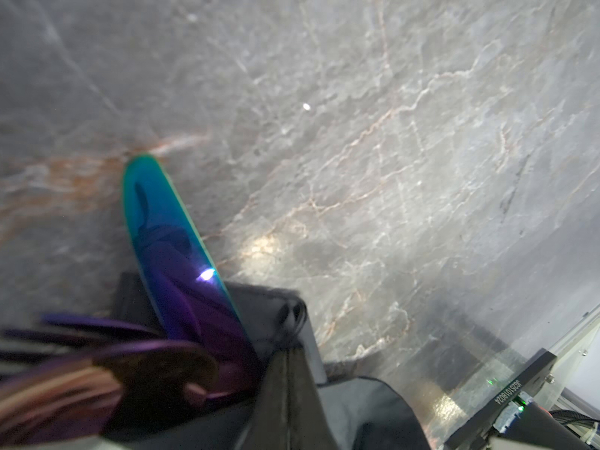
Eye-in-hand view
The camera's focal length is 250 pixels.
### Find how much deeper the spot at pixel (369,372) is than the fork seen at (48,337) in this image.
~82 millimetres

### Say the depth of the spot at pixel (256,221).
~72 millimetres

### Can you tell how far the spot at pixel (474,321) is from the camera?
~183 millimetres

### Please compute the straight-line distance between the spot at pixel (500,238) and the fork seen at (48,337).
~201 millimetres

